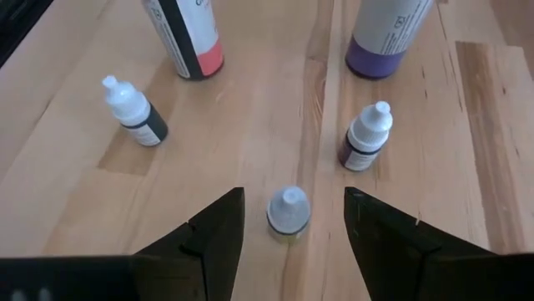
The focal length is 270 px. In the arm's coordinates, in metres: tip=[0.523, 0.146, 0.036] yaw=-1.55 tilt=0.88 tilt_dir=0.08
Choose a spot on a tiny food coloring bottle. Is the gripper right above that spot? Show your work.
Tiny food coloring bottle: at (288, 215)
Going straight down, the gripper lands at: (297, 197)
Gap right in the image ≈ -0.004 m
Gap up in the image ≈ -0.009 m
Image right, in the arm's axes = (cos(yaw), sin(yaw)) = (cos(-1.55), sin(-1.55)) = (0.021, -1.000)
Image up, in the arm's axes = (-sin(yaw), cos(yaw)) = (1.000, 0.021)
Move = gap right × image right + gap up × image up = -0.004 × (0.021, -1.000) + (-0.009) × (1.000, 0.021) = (-0.009, 0.004) m
Goal = tip + move = (0.523, 0.146) + (-0.009, 0.004) = (0.514, 0.150) m
Length of the move = √((-0.009)² + 0.004²) = 0.010 m
Lined up (within 0.02 m)? 0.010 < 0.02, so yes
